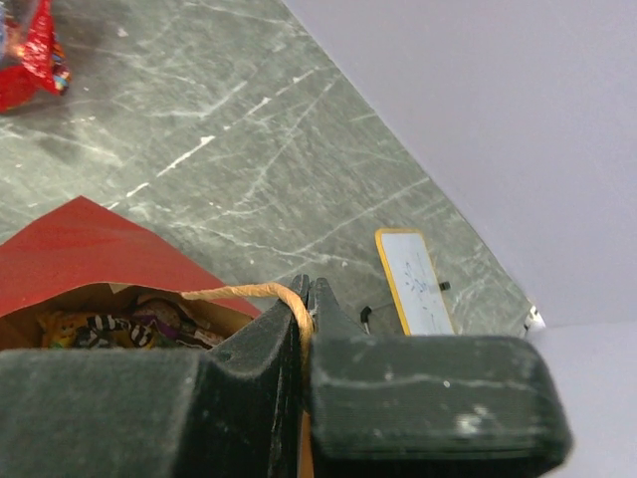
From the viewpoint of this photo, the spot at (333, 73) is 671 mm away.
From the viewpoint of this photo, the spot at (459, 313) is 665 mm away.
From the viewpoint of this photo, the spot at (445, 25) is 530 mm away.
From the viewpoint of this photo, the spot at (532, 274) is 718 mm away.
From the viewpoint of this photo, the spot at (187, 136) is 523 mm away.
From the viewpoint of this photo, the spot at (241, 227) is 526 mm away.
